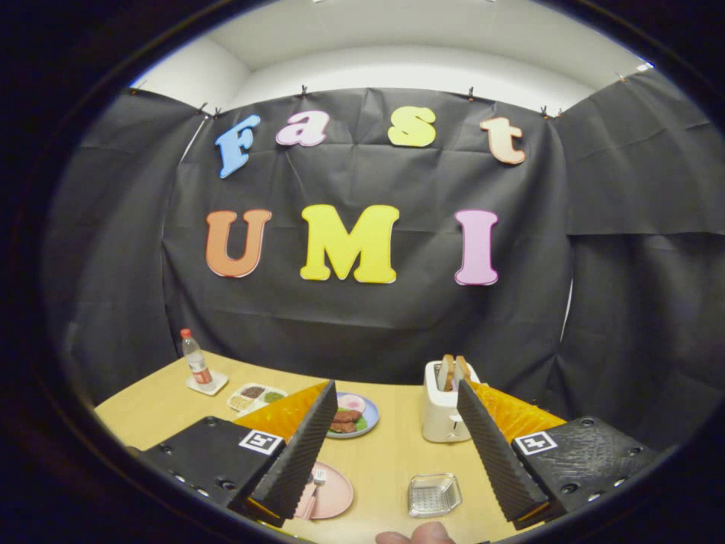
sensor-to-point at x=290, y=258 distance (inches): 35.0
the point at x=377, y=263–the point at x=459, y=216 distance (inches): 14.1
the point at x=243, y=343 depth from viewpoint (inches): 34.5
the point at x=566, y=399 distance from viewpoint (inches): 21.2
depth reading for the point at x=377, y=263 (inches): 33.9
